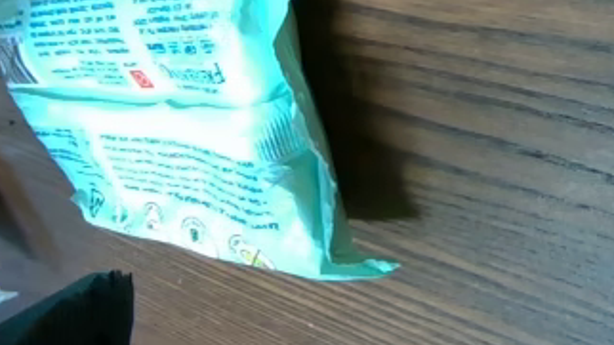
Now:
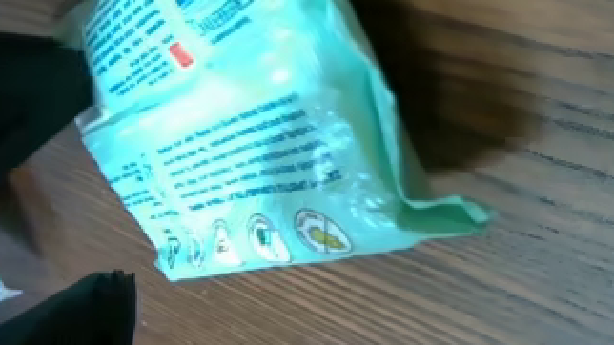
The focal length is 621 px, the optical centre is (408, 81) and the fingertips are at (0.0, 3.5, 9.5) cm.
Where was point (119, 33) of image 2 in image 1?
[73, 36]
